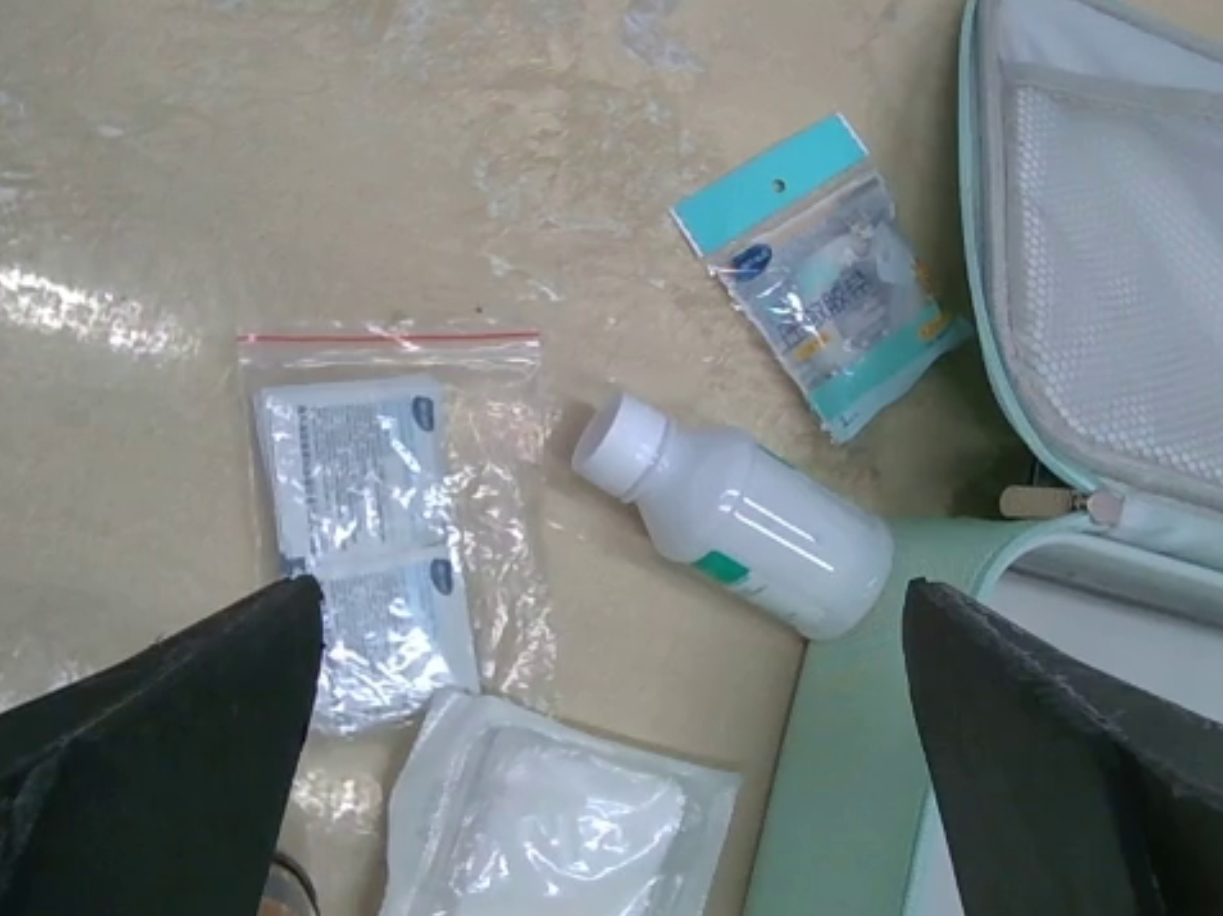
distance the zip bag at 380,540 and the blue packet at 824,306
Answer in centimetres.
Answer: About 16.4cm
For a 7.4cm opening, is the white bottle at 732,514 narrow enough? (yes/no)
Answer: Yes
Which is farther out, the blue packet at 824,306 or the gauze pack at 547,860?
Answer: The blue packet
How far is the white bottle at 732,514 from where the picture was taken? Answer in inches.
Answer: About 11.5in
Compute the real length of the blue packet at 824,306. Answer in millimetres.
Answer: About 95mm
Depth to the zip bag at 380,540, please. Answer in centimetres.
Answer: About 28.8cm
